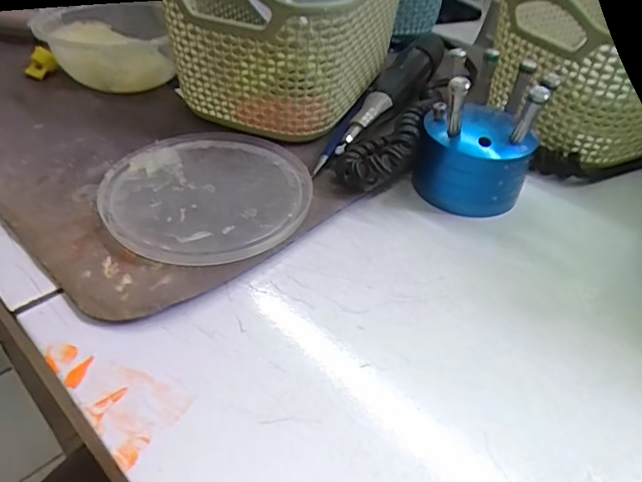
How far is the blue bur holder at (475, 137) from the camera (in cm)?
25.9
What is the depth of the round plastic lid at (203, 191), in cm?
26.0
